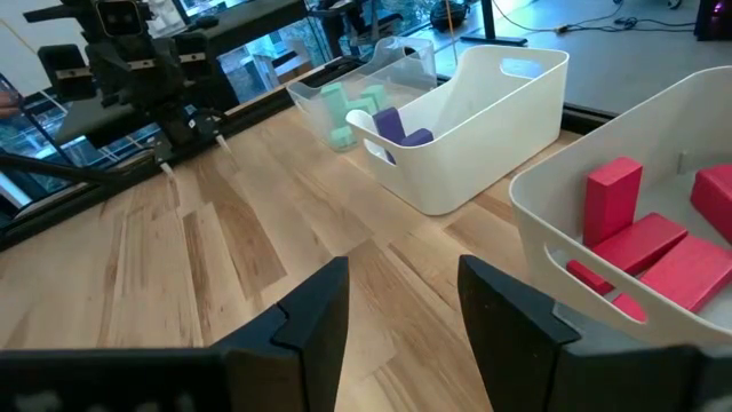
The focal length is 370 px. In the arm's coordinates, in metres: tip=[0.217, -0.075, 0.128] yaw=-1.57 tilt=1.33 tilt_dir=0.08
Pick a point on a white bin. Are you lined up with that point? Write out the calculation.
White bin: at (488, 113)
Going straight down, the gripper lands: below the picture
Offset right in the picture ≈ 0.070 m
Offset up in the picture ≈ 0.221 m
Picture right, in the arm's axes = (cos(yaw), sin(yaw)) = (cos(-1.57), sin(-1.57)) = (0.001, -1.000)
Picture up, in the arm's axes = (-sin(yaw), cos(yaw)) = (1.000, 0.001)
Move = offset right * picture right + offset up * picture up = 0.070 * (0.001, -1.000) + 0.221 * (1.000, 0.001) = (0.221, -0.070) m
Target = tip + move = (0.217, -0.075) + (0.221, -0.070) = (0.438, -0.145) m
Length of the move = sqrt(0.221^2 + (-0.070)^2) = 0.232 m
Lined up (within 0.02 m)? 0.232 >= 0.02, so no
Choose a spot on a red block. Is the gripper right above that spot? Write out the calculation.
Red block: at (634, 250)
Going straight down, the gripper lands: below the picture
Offset right in the picture ≈ 0.125 m
Offset up in the picture ≈ 0.101 m
Picture right, in the arm's axes = (cos(yaw), sin(yaw)) = (cos(-1.57), sin(-1.57)) = (0.001, -1.000)
Picture up, in the arm's axes = (-sin(yaw), cos(yaw)) = (1.000, 0.001)
Move = offset right * picture right + offset up * picture up = 0.125 * (0.001, -1.000) + 0.101 * (1.000, 0.001) = (0.101, -0.125) m
Target = tip + move = (0.217, -0.075) + (0.101, -0.125) = (0.318, -0.200) m
Length of the move = sqrt(0.101^2 + (-0.125)^2) = 0.161 m
Lined up (within 0.02 m)? 0.161 >= 0.02, so no
